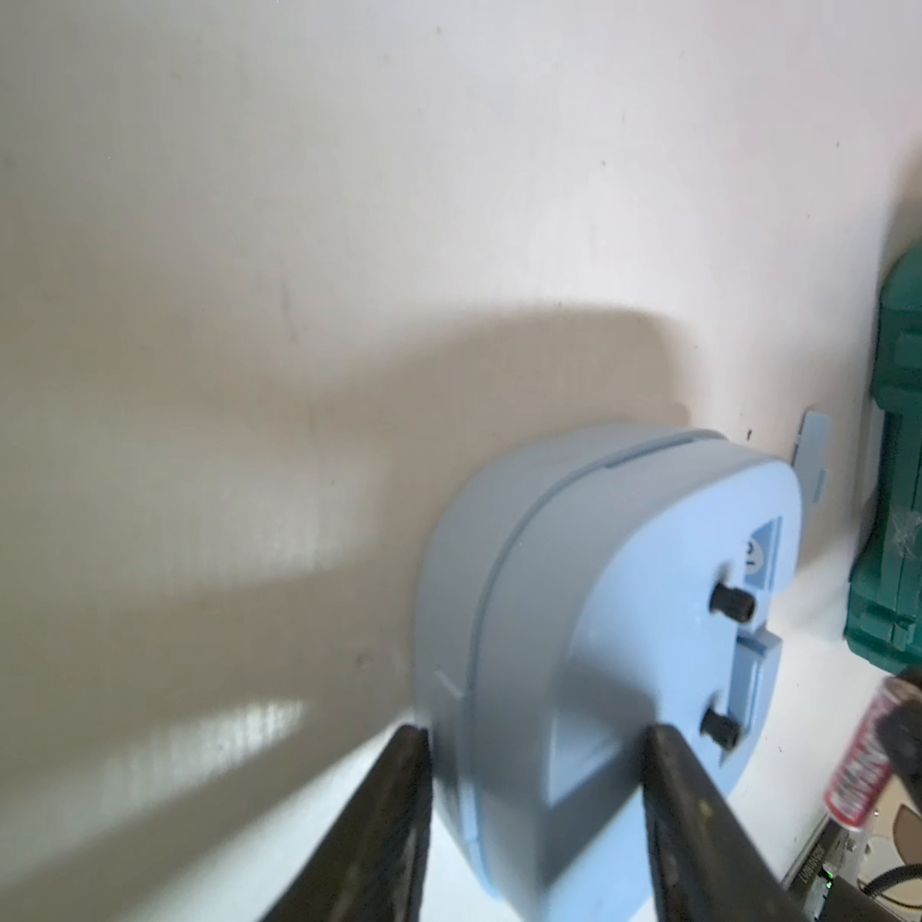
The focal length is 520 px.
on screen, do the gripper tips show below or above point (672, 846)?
above

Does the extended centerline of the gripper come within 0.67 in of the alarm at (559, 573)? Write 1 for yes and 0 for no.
0

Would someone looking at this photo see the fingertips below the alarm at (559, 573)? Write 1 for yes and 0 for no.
1

